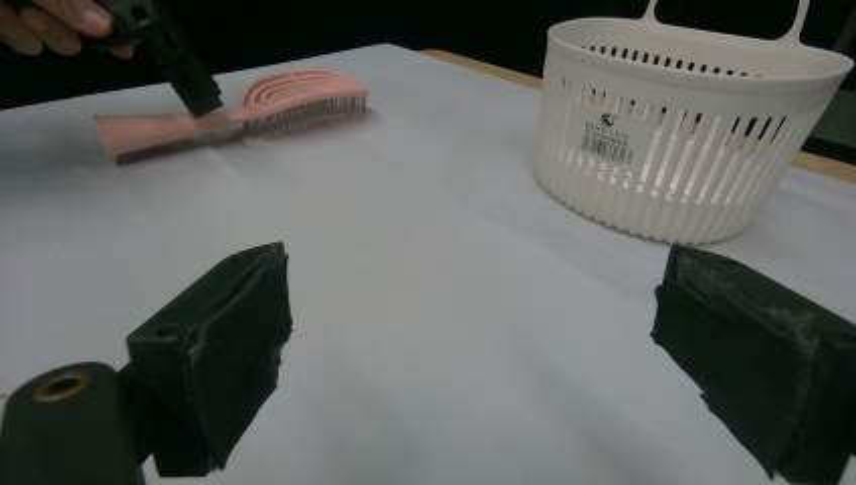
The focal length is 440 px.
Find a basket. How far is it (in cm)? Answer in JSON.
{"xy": [681, 108], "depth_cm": 21.7}
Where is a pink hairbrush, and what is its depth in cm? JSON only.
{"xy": [295, 100], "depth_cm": 38.7}
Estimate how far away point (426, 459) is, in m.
0.159
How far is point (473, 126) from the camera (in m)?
0.417
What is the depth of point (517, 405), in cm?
17.8
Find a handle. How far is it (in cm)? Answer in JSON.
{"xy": [792, 37], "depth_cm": 25.6}
